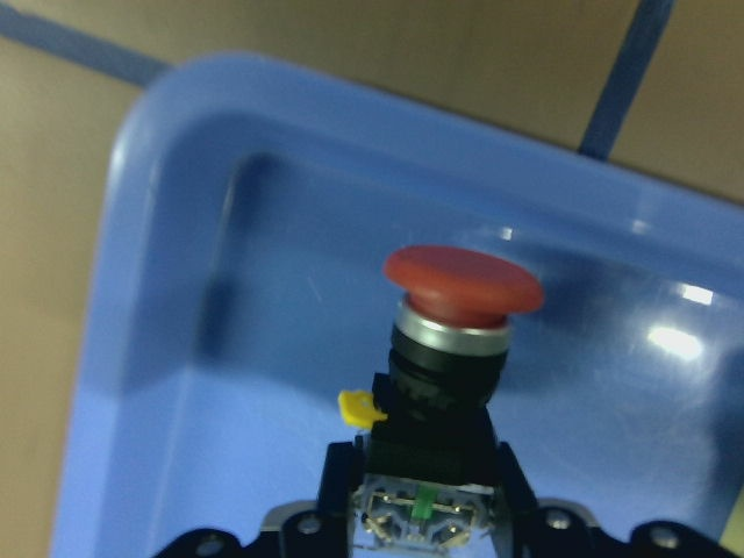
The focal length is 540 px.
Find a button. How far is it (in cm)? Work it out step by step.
Pixel: (464, 283)
Edges: (383, 268), (539, 307)
Span in the image = √((539 - 383)² + (307 - 268)²) = 161 px
True span ≈ 3.9 cm
Distance = focal length × true span / span in the image = 540 × 3.9 / 161 = 13.1 cm
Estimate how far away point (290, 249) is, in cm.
19.7
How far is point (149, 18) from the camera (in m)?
0.197
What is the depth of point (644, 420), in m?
0.205
